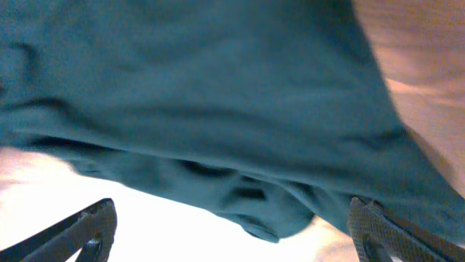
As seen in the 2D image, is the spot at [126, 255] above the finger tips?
no

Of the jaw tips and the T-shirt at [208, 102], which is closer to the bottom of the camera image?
the jaw tips

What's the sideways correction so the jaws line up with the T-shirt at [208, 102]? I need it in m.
0.026 left

